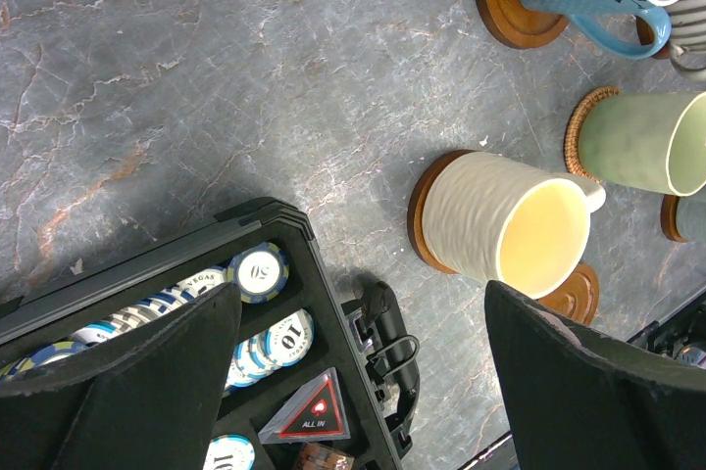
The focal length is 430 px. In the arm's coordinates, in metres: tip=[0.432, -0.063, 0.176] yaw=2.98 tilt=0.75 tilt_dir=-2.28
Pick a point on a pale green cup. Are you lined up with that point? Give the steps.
Pale green cup: at (651, 137)
Spot straight below the gripper: (277, 223)
Error right in the image ≈ 0.306 m
Error up in the image ≈ 0.044 m
Image right, in the arm's axes = (cos(yaw), sin(yaw)) = (cos(2.98), sin(2.98)) = (-0.987, 0.161)
Image up, in the arm's axes = (-sin(yaw), cos(yaw)) = (-0.161, -0.987)
Move = error right × image right + error up × image up = 0.306 × (-0.987, 0.161) + 0.044 × (-0.161, -0.987) = (-0.309, 0.006) m
Goal = tip + move = (0.432, -0.063) + (-0.309, 0.006) = (0.123, -0.057) m
Distance to move = √((-0.309)² + 0.006²) = 0.309 m
Lined up (within 0.02 m)? 0.309 ≥ 0.02, so no
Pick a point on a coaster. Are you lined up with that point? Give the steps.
Coaster: at (525, 28)
Spot straight below the gripper: (277, 223)
Error right in the image ≈ 0.222 m
Error up in the image ≈ 0.129 m
Image right, in the arm's axes = (cos(yaw), sin(yaw)) = (cos(2.98), sin(2.98)) = (-0.987, 0.161)
Image up, in the arm's axes = (-sin(yaw), cos(yaw)) = (-0.161, -0.987)
Move = error right × image right + error up × image up = 0.222 × (-0.987, 0.161) + 0.129 × (-0.161, -0.987) = (-0.240, -0.092) m
Goal = tip + move = (0.432, -0.063) + (-0.240, -0.092) = (0.192, -0.155) m
Distance to move = √((-0.240)² + (-0.092)²) = 0.257 m
Lined up (within 0.02 m)? 0.257 ≥ 0.02, so no
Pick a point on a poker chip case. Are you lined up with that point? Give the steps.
Poker chip case: at (36, 318)
Spot straight below the gripper: (277, 223)
Error right in the image ≈ -0.123 m
Error up in the image ≈ -0.034 m
Image right, in the arm's axes = (cos(yaw), sin(yaw)) = (cos(2.98), sin(2.98)) = (-0.987, 0.161)
Image up, in the arm's axes = (-sin(yaw), cos(yaw)) = (-0.161, -0.987)
Move = error right × image right + error up × image up = -0.123 × (-0.987, 0.161) + (-0.034) × (-0.161, -0.987) = (0.127, 0.014) m
Goal = tip + move = (0.432, -0.063) + (0.127, 0.014) = (0.559, -0.049) m
Distance to move = √(0.127² + 0.014²) = 0.128 m
Lined up (within 0.02 m)? 0.128 ≥ 0.02, so no
